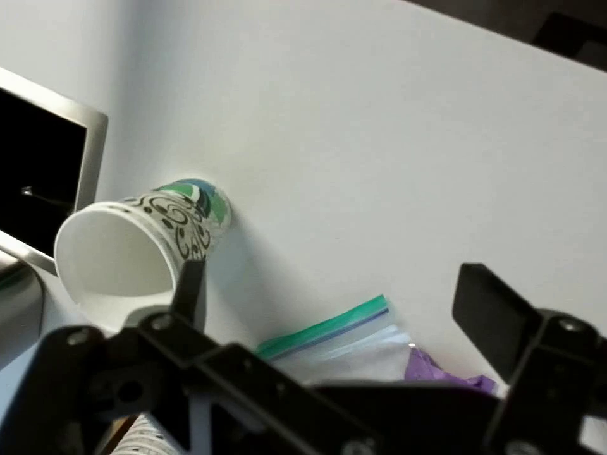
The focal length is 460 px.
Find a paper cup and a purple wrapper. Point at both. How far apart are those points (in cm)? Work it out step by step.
Paper cup: pixel (128, 241), depth ≈ 31.9 cm
Purple wrapper: pixel (423, 370), depth ≈ 36.1 cm
Offset across the image ≈ 24.2 cm
Depth offset = 36.1 − 31.9 = 4.2 cm
Straight-line distance = √(offset across the image² + depth offset²) = √(24.2² + 4.2²) = 24.6 cm
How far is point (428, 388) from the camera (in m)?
0.10
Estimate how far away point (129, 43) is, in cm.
35.9
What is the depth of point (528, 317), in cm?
12.5
